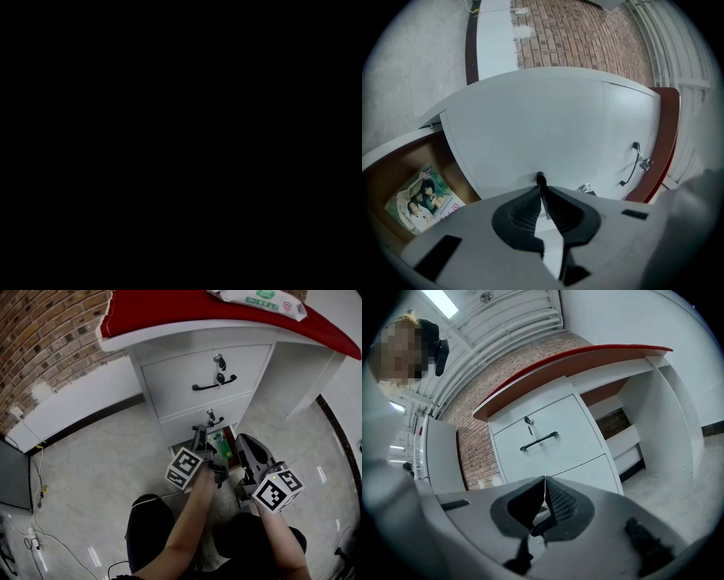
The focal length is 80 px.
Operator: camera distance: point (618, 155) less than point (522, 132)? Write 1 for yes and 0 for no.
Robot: 0
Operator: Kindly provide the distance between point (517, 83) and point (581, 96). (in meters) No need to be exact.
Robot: 0.06
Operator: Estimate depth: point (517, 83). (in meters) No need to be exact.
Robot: 0.07
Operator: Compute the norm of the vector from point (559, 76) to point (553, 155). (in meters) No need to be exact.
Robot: 0.08
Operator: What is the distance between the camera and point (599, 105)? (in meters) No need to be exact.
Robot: 0.08
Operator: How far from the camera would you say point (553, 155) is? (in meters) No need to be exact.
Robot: 0.10
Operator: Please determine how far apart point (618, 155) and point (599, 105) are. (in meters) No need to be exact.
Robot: 0.10
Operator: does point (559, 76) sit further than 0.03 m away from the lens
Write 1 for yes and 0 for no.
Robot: 1
